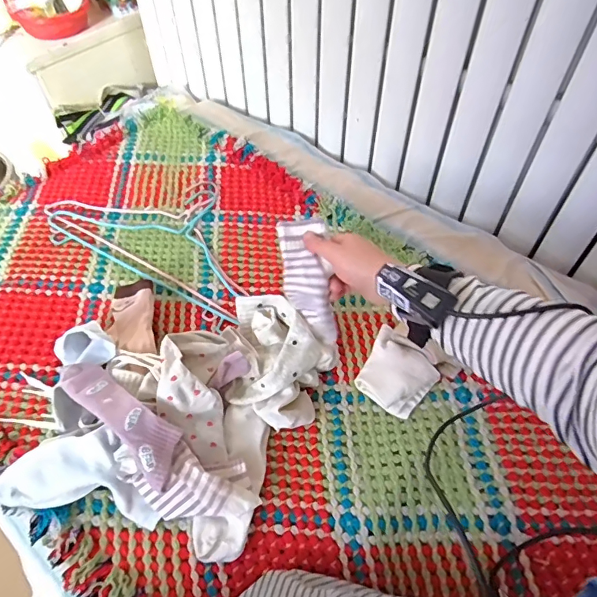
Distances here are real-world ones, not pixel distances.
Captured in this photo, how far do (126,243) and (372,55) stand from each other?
0.499 m

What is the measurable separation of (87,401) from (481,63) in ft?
2.228

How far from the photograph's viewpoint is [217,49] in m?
0.980

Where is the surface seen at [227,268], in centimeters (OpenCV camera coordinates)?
(-11.0, -4.6, 71.4)

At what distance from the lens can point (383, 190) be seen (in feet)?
2.713

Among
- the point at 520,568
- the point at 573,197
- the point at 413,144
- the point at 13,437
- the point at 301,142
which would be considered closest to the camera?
the point at 520,568

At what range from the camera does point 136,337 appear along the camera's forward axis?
0.592m

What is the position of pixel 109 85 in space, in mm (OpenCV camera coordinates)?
(-470, -531, 1146)

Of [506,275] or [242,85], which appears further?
[242,85]

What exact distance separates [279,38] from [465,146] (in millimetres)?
404

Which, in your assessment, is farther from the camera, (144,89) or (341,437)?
(144,89)

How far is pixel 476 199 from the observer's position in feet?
2.576

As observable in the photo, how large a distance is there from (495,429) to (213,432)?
0.340 meters

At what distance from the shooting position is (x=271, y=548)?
1.652ft

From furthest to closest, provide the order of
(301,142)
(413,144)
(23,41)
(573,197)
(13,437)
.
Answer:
1. (23,41)
2. (301,142)
3. (413,144)
4. (573,197)
5. (13,437)

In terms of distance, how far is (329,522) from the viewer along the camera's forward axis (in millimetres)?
515

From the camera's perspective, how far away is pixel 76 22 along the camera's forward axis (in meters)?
1.037

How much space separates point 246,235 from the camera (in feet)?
2.473

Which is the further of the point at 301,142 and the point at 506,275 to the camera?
the point at 301,142

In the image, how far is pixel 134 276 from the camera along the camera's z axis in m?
0.705

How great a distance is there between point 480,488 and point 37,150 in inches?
58.68

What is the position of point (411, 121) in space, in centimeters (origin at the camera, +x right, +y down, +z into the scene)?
(19.1, -30.0, 77.9)
